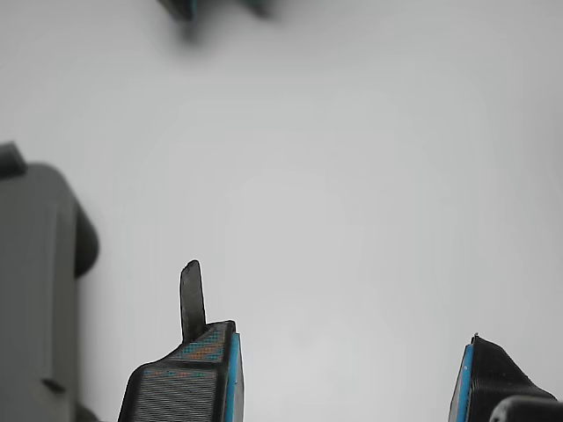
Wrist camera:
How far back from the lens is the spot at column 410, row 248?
~0.343 m.
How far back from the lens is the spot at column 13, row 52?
~0.441 m.
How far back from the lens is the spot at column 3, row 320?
~0.270 m.
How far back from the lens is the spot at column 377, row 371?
~0.310 m.
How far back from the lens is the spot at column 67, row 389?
~0.252 m.
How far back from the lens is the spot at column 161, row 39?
~0.432 m.
